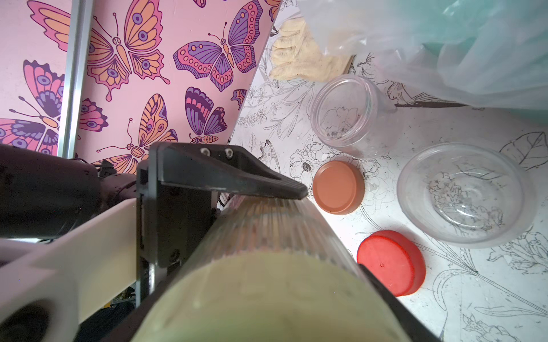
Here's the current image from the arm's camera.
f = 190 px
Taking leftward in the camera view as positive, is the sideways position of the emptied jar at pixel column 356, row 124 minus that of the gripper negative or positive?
negative
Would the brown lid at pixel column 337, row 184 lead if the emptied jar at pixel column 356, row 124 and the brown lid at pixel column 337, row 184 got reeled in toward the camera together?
no
